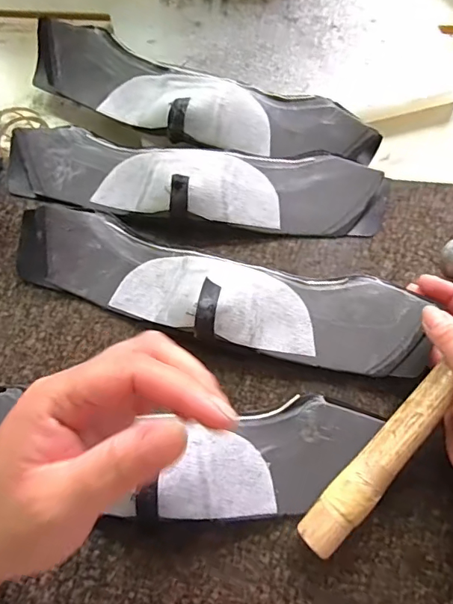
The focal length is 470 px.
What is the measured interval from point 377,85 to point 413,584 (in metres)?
0.401

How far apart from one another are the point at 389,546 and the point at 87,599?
199 millimetres

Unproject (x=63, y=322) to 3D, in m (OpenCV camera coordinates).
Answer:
(-0.127, 0.016, 0.367)

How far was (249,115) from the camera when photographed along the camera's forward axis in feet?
1.308

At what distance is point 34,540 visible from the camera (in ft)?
0.588

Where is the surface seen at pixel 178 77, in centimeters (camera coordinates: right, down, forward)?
(-4.2, -19.7, 41.4)

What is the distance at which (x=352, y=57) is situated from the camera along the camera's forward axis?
0.437m

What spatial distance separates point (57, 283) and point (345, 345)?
0.738 feet

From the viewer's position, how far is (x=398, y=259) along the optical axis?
379 millimetres

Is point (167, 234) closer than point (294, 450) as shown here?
No

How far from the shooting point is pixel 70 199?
40.5 cm

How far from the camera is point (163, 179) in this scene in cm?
37.7

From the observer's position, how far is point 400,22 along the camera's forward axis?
1.495 feet

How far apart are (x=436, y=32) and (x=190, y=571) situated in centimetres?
51.7

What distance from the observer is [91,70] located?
0.426 metres

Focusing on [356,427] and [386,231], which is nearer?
[356,427]

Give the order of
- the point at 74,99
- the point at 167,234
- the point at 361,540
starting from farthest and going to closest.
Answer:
the point at 74,99
the point at 167,234
the point at 361,540

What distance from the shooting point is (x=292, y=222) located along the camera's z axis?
1.266ft

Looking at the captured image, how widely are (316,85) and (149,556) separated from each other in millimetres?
403

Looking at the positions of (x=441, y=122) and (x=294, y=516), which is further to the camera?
(x=441, y=122)

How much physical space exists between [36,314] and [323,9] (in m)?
0.389

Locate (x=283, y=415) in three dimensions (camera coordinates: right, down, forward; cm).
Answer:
(4.1, 8.0, 33.5)

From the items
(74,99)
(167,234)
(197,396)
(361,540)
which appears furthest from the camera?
(74,99)
